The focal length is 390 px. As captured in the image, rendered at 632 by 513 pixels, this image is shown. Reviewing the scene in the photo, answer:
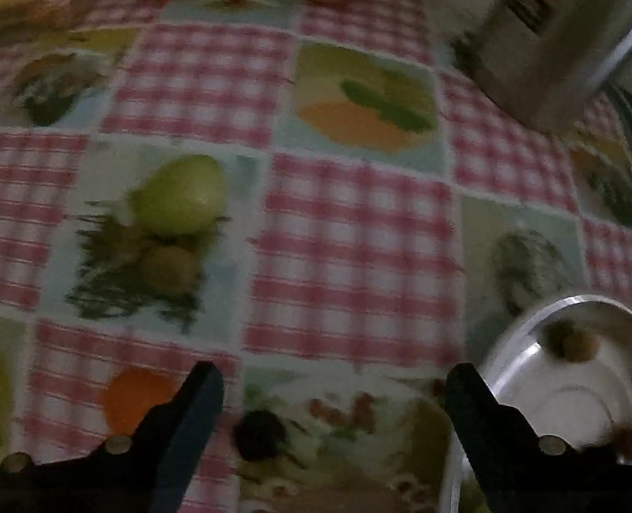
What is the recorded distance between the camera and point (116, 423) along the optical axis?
14.6 cm

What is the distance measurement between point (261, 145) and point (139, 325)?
13.0 centimetres

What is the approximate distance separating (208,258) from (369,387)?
0.365 ft

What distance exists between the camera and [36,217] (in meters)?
0.197

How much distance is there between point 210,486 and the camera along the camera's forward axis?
16.4 cm

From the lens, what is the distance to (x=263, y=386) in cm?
18.8

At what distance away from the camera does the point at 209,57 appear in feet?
0.845

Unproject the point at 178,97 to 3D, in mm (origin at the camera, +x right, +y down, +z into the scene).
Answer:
(-95, -110, 240)

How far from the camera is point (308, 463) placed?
17.7 cm

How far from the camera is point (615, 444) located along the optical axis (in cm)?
20.0

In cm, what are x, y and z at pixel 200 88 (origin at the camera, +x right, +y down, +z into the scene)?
(-8.1, -11.7, 24.5)

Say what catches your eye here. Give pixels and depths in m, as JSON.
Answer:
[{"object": "dark plum", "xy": [260, 435], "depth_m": 0.163}, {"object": "orange", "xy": [134, 397], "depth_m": 0.149}, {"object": "green pear", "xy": [182, 194], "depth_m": 0.183}, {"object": "brown fruit", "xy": [170, 267], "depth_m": 0.181}, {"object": "bowl", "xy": [576, 406], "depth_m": 0.208}]

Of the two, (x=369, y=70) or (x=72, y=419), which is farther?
(x=369, y=70)

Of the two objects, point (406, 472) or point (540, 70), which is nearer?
point (406, 472)

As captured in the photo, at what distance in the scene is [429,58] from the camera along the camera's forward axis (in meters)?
0.301

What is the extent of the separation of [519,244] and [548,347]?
0.244ft

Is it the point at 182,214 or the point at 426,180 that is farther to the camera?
the point at 426,180

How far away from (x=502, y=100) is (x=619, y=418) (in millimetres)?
280
